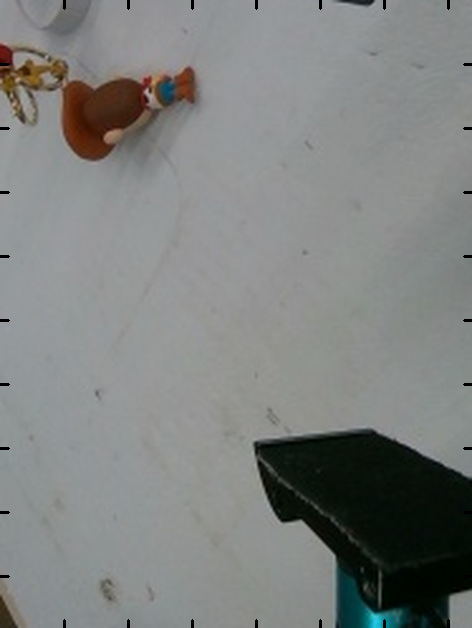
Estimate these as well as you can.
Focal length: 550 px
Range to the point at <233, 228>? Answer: 25.4 cm
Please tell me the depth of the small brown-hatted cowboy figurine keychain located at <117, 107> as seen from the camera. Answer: 25.6 cm
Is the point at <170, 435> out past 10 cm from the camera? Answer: Yes
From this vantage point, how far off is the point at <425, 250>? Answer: 19.4 cm
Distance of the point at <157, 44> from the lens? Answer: 26.1 cm
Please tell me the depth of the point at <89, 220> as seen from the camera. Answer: 32.9 cm
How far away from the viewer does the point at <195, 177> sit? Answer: 26.3 cm
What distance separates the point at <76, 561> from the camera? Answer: 43.6 cm
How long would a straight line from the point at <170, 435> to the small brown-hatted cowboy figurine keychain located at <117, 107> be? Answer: 18.0 cm
